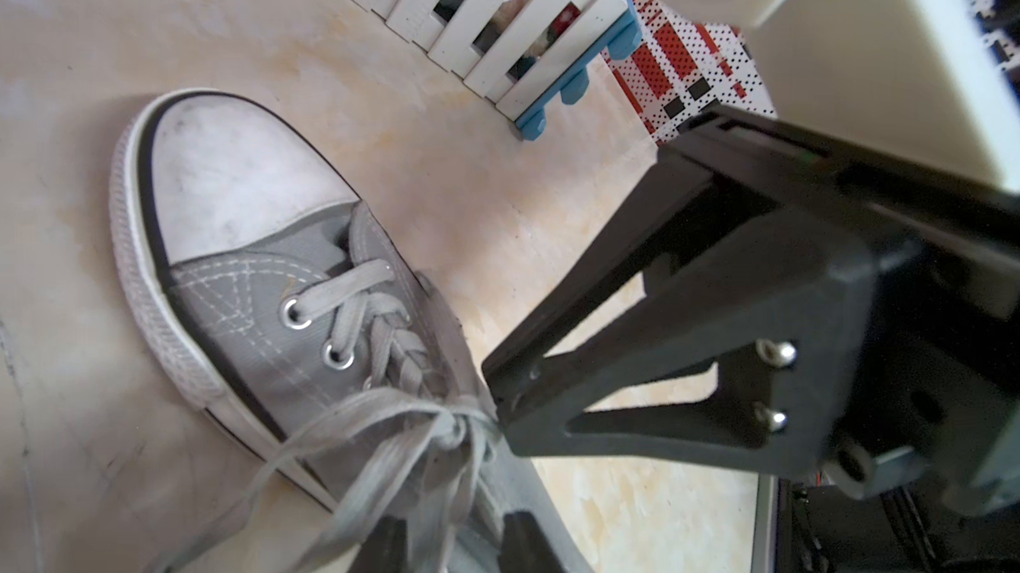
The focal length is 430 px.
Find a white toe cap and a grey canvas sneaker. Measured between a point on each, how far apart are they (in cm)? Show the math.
White toe cap: at (241, 176), depth ~ 12.7 cm
Grey canvas sneaker: at (301, 336), depth ~ 12.3 cm
Difference in the image plane ~ 4.8 cm
Depth difference = 12.7 - 12.3 = 0.4 cm
Total distance = sqrt(difference in the image plane**2 + depth difference**2) = sqrt(4.8**2 + 0.4**2) = 4.8 cm
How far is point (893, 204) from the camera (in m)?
0.093
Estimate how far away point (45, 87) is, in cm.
14.1
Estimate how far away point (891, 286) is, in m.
0.083
